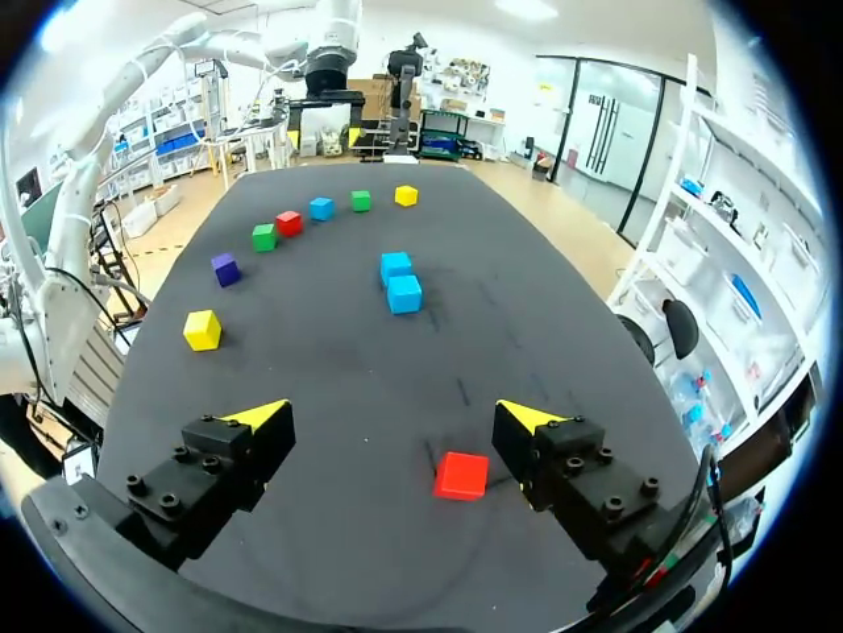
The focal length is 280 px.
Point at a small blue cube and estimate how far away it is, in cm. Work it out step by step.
Location: (405, 289)
Endpoints: (402, 276), (407, 312)
Apparent span = sqrt((407 - 402)^2 + (312 - 276)^2) = 36 px
Real span: about 4.0 cm
Distance = focal length * real span / apparent span = 280 * 4.0 / 36 = 31.1 cm
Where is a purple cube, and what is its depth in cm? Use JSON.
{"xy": [227, 269], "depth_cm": 30.1}
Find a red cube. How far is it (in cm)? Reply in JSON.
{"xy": [461, 474], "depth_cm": 16.0}
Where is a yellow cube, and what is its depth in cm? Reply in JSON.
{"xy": [203, 329], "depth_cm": 22.1}
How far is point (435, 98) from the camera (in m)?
3.377
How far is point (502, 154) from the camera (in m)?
4.093
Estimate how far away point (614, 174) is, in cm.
258.7
